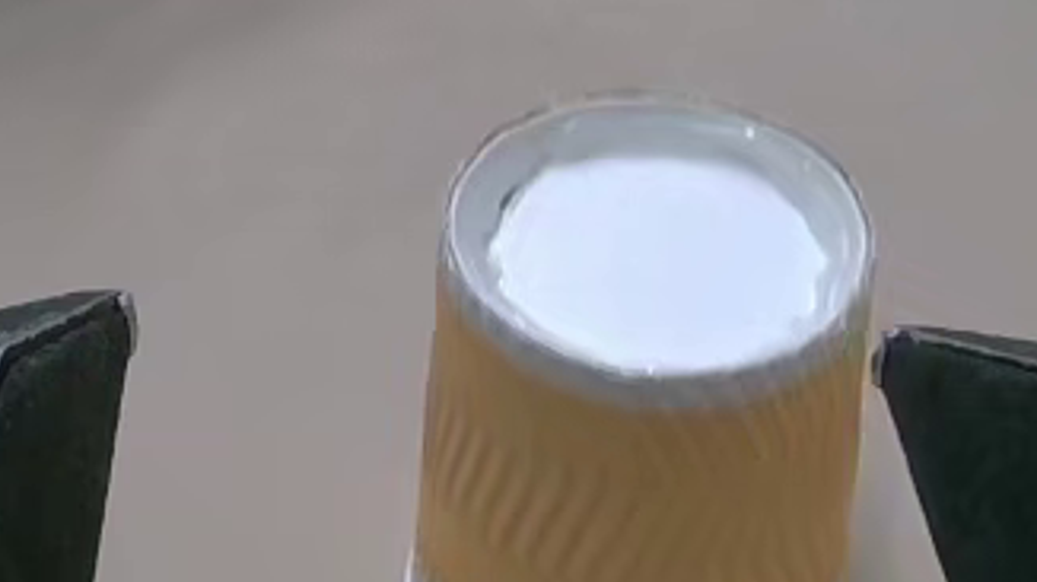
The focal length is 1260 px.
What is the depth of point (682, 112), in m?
0.17
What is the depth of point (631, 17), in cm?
33.2
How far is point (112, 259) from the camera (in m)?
0.27
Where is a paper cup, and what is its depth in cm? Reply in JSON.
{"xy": [660, 265], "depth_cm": 15.6}
